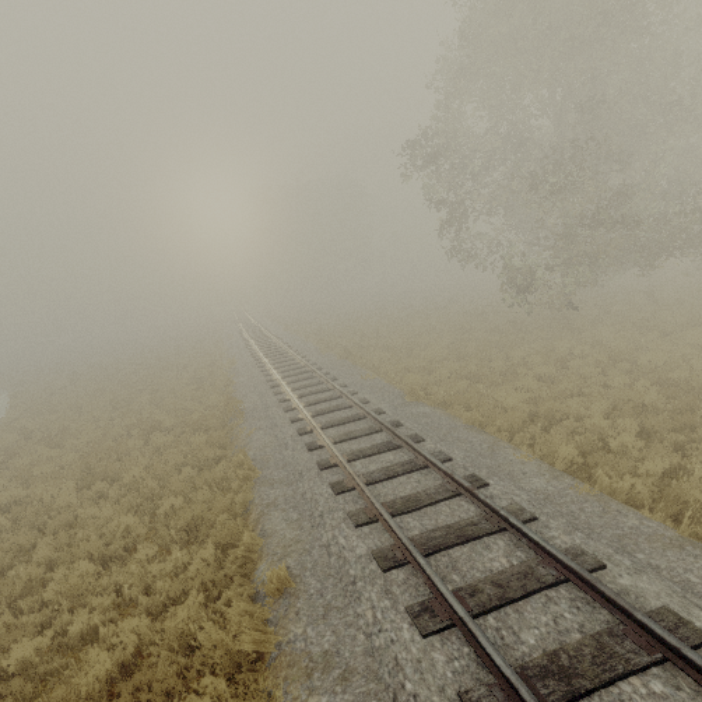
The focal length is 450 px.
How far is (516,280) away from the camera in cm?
2241

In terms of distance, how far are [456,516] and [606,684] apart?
10.2 ft

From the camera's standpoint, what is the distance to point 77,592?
6.95 metres

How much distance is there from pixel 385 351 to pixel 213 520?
15114 mm

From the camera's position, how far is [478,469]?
338 inches

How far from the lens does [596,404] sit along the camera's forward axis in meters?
11.4

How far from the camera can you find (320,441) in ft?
36.3

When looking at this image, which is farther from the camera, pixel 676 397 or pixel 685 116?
pixel 685 116

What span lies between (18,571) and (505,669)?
899cm

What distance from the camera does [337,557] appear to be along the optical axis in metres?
6.72

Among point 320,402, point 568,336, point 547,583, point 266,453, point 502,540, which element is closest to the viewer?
point 547,583

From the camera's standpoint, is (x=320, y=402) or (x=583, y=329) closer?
(x=320, y=402)

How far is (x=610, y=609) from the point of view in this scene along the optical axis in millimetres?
4891

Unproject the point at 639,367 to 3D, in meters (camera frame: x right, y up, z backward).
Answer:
(8.48, -0.53, -13.73)

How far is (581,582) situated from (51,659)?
725 cm

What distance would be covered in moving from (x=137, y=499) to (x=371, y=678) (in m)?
7.90

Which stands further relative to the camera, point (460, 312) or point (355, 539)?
point (460, 312)

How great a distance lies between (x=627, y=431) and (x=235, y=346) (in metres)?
27.8

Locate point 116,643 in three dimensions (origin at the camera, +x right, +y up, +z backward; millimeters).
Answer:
(-3473, -4346, -6217)

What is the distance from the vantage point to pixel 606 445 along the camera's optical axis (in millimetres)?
9745

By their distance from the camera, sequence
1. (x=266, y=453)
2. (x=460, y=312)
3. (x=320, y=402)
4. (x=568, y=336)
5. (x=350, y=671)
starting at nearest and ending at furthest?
1. (x=350, y=671)
2. (x=266, y=453)
3. (x=320, y=402)
4. (x=568, y=336)
5. (x=460, y=312)

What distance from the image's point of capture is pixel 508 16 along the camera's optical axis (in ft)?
68.7
